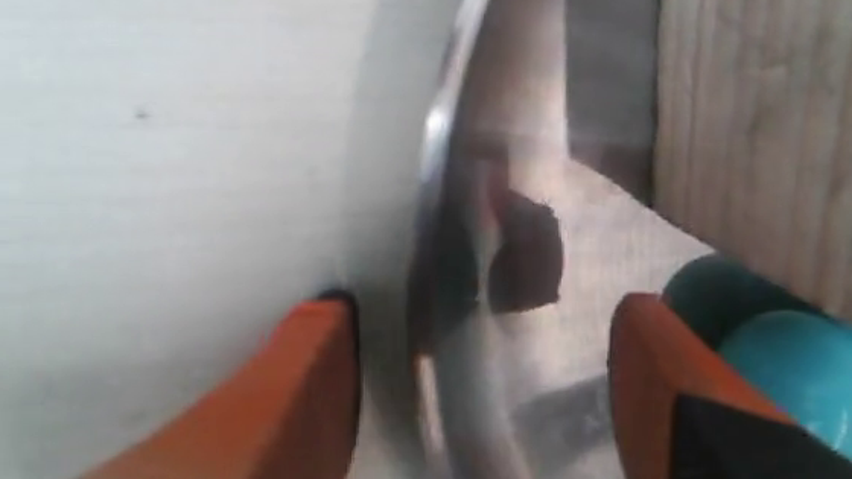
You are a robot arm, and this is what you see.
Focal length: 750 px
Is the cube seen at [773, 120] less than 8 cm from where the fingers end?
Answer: Yep.
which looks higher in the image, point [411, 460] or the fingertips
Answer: The fingertips.
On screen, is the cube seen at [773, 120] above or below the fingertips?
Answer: Above.
